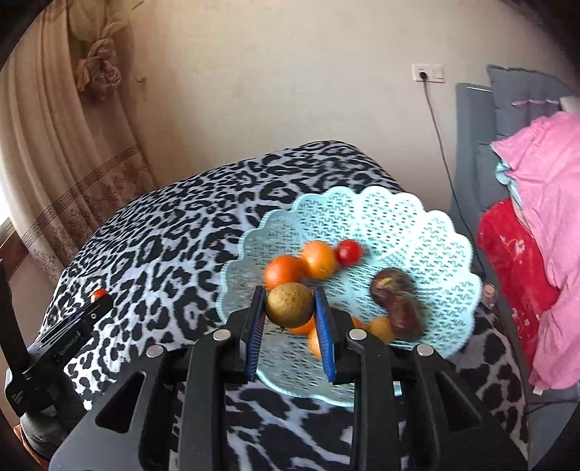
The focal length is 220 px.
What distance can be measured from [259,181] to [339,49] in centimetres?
78.9

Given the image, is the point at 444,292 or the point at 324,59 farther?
the point at 324,59

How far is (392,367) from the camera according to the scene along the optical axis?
62 mm

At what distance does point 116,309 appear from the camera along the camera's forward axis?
0.256 m

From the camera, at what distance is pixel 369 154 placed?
97.4cm

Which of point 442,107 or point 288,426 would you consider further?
point 442,107

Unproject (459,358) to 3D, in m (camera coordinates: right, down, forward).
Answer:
(0.141, 0.099, 0.121)

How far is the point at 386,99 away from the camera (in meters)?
0.798

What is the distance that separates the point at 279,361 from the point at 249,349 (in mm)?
84

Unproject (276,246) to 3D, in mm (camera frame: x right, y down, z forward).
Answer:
(-11, 9, 241)

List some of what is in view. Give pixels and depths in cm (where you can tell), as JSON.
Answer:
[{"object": "power cord", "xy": [440, 145]}, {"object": "round brown fruit", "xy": [289, 304], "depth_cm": 10.7}, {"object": "small tomato", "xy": [349, 252], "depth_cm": 21.7}, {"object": "light blue lattice basket", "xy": [417, 225], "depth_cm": 20.1}]

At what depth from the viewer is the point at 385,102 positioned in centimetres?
81.0

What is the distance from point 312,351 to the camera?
0.153 meters

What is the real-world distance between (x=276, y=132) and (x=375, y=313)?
959 millimetres

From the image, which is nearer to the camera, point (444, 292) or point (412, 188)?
point (444, 292)

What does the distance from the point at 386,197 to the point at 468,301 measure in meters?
0.143

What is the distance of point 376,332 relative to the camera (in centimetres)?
14.7

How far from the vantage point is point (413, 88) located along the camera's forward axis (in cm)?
73.9
